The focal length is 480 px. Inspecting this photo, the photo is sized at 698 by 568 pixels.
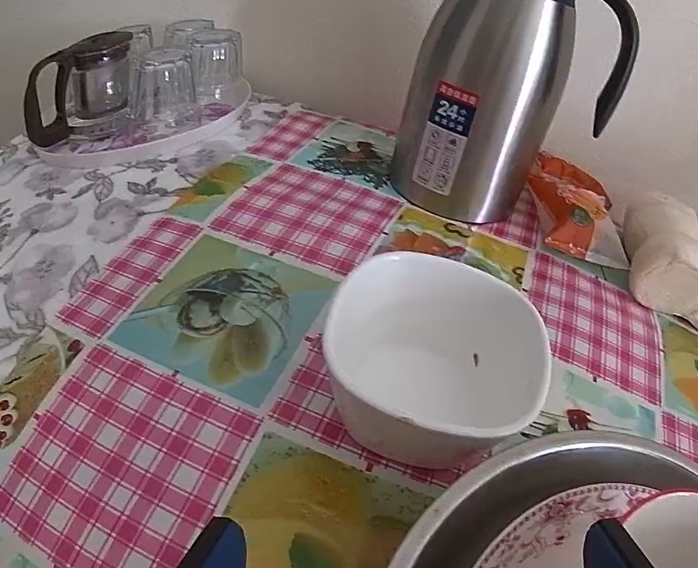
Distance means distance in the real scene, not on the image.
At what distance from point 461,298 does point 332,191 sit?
0.20m

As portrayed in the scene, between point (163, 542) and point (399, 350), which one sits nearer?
point (163, 542)

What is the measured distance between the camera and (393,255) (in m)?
0.26

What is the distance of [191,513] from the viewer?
0.659 ft

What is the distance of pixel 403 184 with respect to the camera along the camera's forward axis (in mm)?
426

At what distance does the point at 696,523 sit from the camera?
130 mm

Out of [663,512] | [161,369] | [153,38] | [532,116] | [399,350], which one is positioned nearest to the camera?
[663,512]

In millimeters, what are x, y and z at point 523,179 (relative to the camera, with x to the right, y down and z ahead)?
(155, -102, 409)

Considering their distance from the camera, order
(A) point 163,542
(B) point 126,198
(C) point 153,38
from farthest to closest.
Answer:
(C) point 153,38
(B) point 126,198
(A) point 163,542

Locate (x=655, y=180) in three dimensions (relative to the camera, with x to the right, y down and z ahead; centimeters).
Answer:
(34.2, -14.0, 45.7)

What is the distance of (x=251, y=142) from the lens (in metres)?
0.48

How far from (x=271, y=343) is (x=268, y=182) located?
18.5 centimetres

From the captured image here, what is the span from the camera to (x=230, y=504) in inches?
8.14

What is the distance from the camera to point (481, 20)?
0.32 meters

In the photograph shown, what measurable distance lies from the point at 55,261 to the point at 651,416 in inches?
18.18

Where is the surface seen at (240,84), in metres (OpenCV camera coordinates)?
(-0.135, -0.247, 0.531)

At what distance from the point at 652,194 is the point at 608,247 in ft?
0.33

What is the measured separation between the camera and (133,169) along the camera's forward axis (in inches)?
16.73

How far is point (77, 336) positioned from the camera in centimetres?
27.0

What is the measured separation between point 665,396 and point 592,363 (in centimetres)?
6.9

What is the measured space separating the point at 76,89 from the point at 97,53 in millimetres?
48

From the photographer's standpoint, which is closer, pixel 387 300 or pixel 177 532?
pixel 177 532
